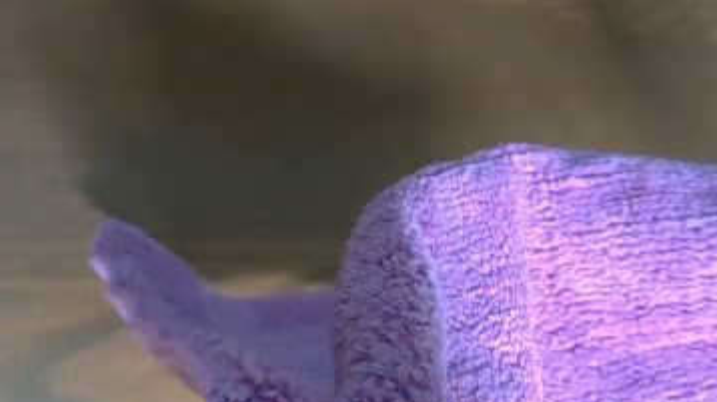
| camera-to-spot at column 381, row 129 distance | 42 cm |
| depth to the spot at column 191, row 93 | 36 cm |
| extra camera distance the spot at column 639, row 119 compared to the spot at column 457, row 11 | 9 cm |
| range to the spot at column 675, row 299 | 17 cm |
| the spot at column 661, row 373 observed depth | 16 cm |
